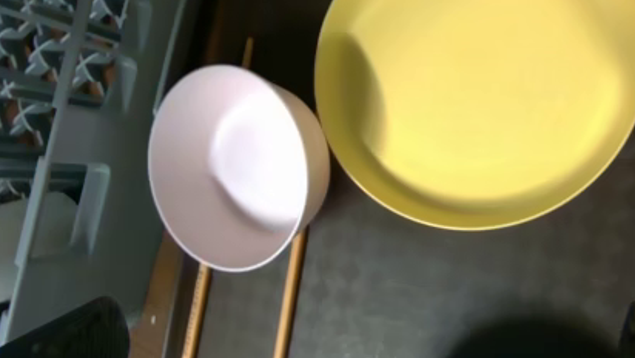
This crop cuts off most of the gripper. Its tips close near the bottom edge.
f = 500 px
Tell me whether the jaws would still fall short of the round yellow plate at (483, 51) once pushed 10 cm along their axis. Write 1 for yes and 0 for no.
1

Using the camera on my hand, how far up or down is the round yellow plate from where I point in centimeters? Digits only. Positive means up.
0.6

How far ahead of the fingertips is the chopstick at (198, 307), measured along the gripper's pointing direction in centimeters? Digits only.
20.6

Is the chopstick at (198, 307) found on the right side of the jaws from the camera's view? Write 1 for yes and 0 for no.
0

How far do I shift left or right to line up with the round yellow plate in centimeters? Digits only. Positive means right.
6.7

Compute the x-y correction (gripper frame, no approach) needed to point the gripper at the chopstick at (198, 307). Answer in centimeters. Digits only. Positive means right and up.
-12.1, -17.1

